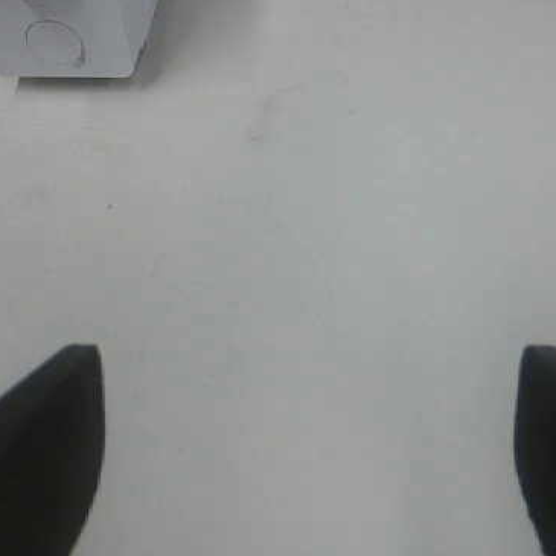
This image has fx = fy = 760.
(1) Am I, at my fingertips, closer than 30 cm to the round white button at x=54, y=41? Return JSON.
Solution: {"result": false}
